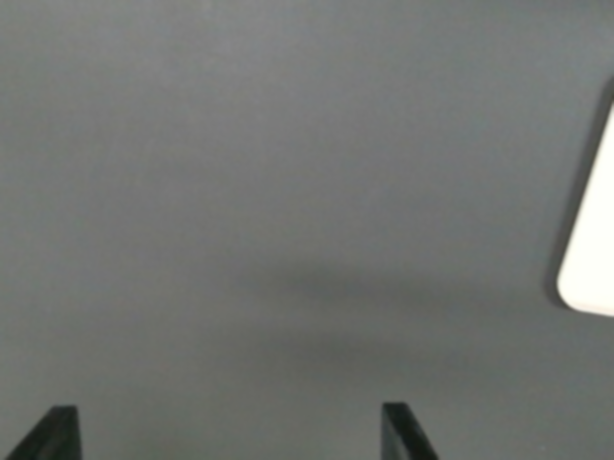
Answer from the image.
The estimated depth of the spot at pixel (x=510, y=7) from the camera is 48.4 centimeters.
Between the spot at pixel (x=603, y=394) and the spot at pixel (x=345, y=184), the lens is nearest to the spot at pixel (x=345, y=184).
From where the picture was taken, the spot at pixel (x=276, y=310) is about 56.1 centimeters away.
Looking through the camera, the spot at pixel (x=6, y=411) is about 58.4 centimeters away.
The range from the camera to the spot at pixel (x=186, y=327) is 56.3 centimeters.
